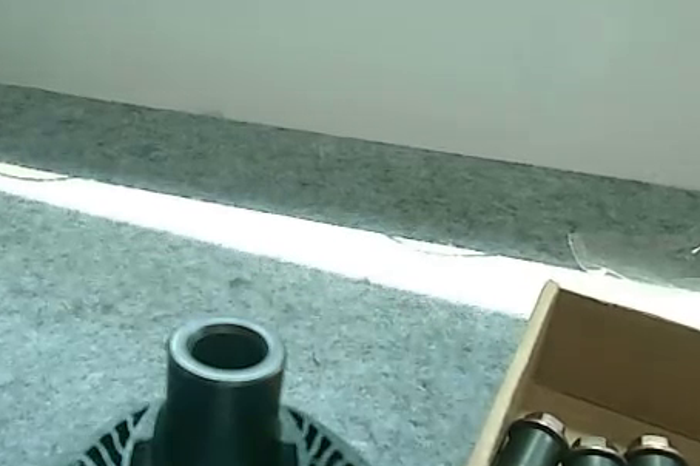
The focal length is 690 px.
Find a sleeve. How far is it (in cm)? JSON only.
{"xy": [224, 383], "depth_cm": 10.8}
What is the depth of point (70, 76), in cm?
52.1
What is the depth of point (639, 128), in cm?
41.9
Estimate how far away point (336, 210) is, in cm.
40.0
